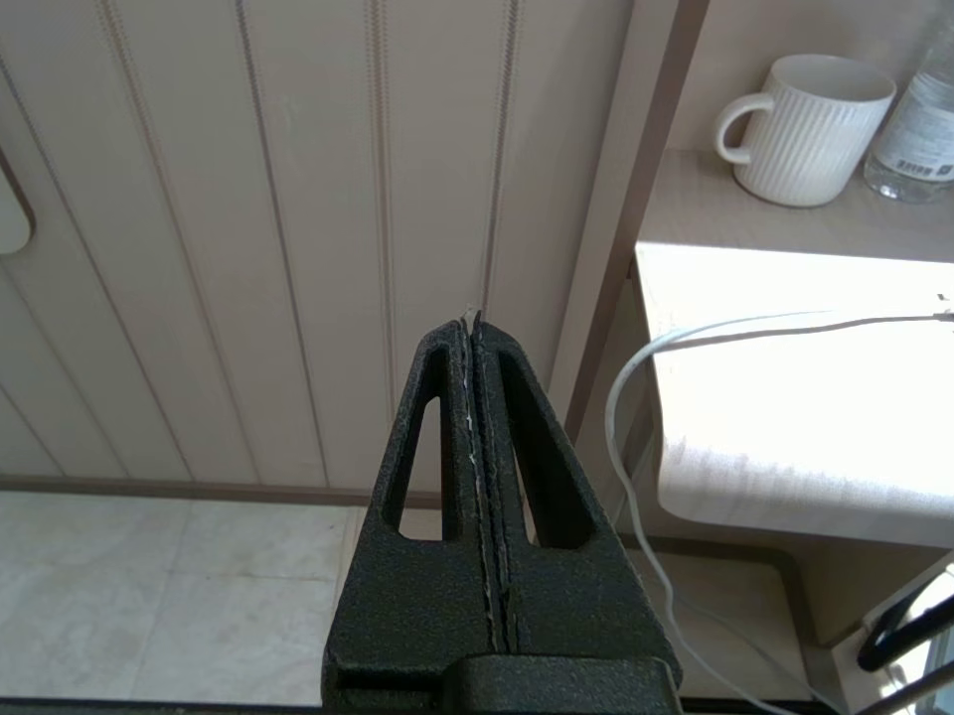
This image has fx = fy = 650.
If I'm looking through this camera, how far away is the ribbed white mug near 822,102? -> Approximately 48.9 centimeters.
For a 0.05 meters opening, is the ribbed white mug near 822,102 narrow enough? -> No.
